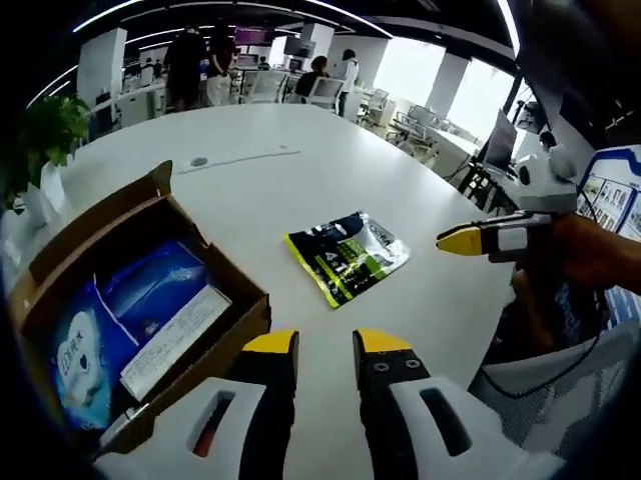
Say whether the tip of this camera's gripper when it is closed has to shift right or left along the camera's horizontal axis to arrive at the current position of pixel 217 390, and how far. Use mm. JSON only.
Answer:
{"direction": "left", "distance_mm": 35}

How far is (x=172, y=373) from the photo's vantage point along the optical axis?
9.1 cm

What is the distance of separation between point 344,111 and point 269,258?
3.890 meters

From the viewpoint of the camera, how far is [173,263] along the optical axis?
5.96 inches

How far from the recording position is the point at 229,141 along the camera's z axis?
47.0cm

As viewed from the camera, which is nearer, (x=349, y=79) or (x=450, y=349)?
(x=450, y=349)

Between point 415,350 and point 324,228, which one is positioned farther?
point 324,228

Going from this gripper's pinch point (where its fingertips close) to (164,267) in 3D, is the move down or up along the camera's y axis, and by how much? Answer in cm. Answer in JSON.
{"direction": "up", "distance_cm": 2.5}

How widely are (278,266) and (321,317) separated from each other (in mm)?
81

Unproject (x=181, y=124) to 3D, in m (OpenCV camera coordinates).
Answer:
(-0.507, -0.395, 0.523)

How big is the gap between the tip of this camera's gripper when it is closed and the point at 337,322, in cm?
10.5

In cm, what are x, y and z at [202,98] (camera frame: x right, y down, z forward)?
(-155.6, -174.1, 185.3)

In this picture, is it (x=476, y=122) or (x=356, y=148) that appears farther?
(x=476, y=122)

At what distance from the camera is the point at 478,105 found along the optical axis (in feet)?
9.891

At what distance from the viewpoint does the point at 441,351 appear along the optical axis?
0.697ft

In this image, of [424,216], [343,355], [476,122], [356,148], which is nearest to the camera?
[343,355]

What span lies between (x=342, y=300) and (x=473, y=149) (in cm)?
273.1

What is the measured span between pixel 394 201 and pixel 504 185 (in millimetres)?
530

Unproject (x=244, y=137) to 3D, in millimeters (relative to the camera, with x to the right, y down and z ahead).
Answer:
(-227, -276, 500)

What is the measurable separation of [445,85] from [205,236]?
546.7 cm

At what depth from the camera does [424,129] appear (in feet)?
10.730

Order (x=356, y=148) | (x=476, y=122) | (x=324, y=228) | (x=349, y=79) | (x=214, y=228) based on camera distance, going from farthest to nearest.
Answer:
1. (x=476, y=122)
2. (x=349, y=79)
3. (x=356, y=148)
4. (x=324, y=228)
5. (x=214, y=228)

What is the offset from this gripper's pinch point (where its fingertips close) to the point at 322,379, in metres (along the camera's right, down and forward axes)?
(-0.003, 0.085, 0.047)

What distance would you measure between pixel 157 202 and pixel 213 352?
0.503ft

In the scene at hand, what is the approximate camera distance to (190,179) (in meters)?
0.329

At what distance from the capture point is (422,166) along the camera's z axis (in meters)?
0.662

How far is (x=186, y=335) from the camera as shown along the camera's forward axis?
112 mm
